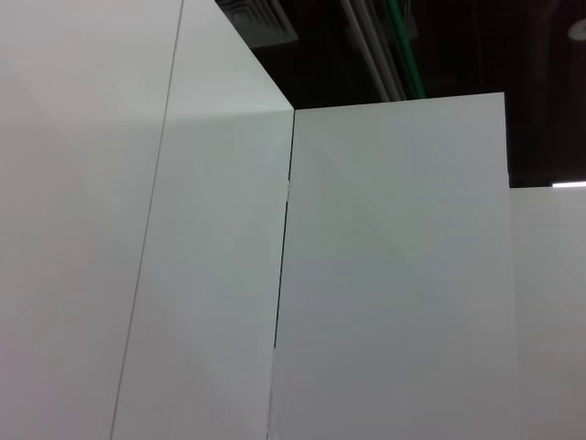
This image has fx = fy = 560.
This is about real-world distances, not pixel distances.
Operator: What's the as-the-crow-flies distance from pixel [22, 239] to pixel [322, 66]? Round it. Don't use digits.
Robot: three hundred ninety-eight centimetres
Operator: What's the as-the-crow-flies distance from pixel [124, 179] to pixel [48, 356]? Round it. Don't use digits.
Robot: twenty centimetres
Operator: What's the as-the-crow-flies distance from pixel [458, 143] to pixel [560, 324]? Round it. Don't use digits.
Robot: sixty-three centimetres
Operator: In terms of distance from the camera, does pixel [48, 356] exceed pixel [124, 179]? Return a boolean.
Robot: false
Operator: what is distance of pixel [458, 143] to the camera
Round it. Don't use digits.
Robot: one hundred centimetres
